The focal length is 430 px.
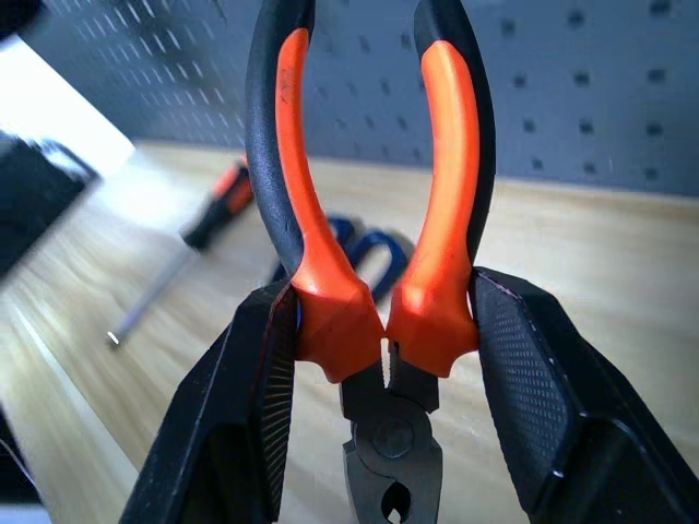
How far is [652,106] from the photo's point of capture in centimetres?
16.4

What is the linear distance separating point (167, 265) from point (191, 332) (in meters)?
0.09

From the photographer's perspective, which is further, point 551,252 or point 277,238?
point 551,252

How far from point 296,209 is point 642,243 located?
16.3 centimetres

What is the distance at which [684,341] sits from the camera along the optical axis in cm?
15.3

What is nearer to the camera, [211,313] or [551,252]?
[551,252]

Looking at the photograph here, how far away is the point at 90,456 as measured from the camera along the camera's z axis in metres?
0.27

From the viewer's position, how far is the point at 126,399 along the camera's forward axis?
0.915 feet

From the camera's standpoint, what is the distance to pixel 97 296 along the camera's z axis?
0.38 m

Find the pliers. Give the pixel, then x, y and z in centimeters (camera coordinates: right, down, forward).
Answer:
(333,298), at (-0.2, 0.7, 8.7)

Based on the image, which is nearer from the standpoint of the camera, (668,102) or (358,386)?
(358,386)

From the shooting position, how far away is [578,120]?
187 millimetres

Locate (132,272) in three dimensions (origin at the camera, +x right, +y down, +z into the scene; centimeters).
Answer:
(-18.6, 0.9, 37.6)

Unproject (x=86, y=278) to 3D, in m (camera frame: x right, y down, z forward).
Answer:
(-0.250, 0.016, 0.415)

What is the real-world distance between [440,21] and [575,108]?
114 millimetres

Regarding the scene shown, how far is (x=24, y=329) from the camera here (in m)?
0.42

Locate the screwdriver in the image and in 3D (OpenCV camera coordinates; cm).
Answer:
[187,257], at (-12.6, -0.4, 34.6)

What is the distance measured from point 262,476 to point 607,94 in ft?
0.61

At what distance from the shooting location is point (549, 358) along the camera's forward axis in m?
0.07
